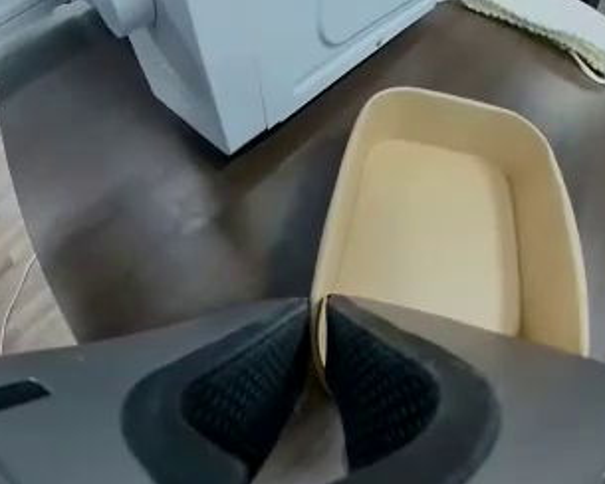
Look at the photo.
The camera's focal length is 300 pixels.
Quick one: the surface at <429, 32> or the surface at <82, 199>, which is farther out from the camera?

surface at <429, 32>

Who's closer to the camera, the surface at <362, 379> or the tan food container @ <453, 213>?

surface at <362, 379>

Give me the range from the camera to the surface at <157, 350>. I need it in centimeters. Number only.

7.5

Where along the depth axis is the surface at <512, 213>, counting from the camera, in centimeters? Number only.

16.0

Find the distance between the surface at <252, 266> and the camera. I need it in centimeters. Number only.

16.5

